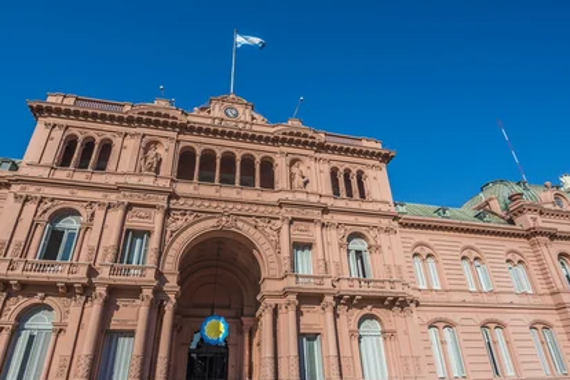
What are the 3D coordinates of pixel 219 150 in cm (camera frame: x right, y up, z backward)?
(-445, 254, -2235)

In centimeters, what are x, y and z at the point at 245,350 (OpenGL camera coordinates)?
(-274, -1098, -2183)

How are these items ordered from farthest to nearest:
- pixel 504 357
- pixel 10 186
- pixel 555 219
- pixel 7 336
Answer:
pixel 555 219
pixel 504 357
pixel 10 186
pixel 7 336

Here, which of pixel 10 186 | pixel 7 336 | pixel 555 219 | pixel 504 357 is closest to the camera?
pixel 7 336

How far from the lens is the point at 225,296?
24126 millimetres

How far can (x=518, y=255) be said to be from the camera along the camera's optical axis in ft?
85.4

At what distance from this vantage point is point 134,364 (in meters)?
14.3

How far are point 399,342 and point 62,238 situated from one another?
63.9ft

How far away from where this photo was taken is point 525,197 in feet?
99.6

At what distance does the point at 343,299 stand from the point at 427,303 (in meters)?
6.29

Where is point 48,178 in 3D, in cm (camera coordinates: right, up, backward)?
(-1324, 64, -1790)

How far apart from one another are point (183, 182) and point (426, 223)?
17.0 m

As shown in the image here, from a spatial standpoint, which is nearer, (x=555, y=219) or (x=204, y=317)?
(x=204, y=317)

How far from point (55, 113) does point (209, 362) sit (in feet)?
62.3

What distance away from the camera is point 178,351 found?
21084 mm

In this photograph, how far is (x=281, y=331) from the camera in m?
17.3

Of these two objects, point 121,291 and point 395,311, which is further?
point 395,311

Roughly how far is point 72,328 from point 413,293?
756 inches

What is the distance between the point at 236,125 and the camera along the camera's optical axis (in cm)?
2330

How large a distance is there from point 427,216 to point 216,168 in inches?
652

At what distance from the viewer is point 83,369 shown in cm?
1352

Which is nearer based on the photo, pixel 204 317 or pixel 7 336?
pixel 7 336

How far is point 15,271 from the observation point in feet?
48.2
